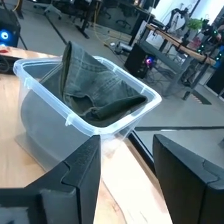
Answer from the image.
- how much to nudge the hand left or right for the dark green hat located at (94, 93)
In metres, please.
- 0.045 m left
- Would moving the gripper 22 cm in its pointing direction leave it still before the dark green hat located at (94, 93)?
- yes
